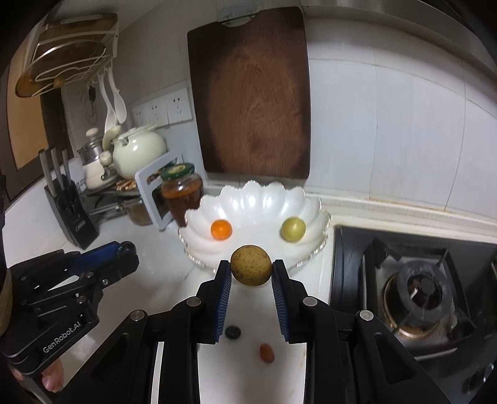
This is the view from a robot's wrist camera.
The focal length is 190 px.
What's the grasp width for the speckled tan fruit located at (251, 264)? From the image, the width of the speckled tan fruit located at (251, 264) is estimated at 1.0 inches.
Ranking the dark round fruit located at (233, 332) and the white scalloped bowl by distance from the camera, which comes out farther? When the dark round fruit located at (233, 332) and the white scalloped bowl are compared by camera distance, the farther is the white scalloped bowl.
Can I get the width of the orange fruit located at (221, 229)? The estimated width of the orange fruit located at (221, 229) is 1.8 inches.
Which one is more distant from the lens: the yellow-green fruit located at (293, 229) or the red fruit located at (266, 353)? From the camera's viewpoint, the farther of the yellow-green fruit located at (293, 229) and the red fruit located at (266, 353) is the yellow-green fruit.
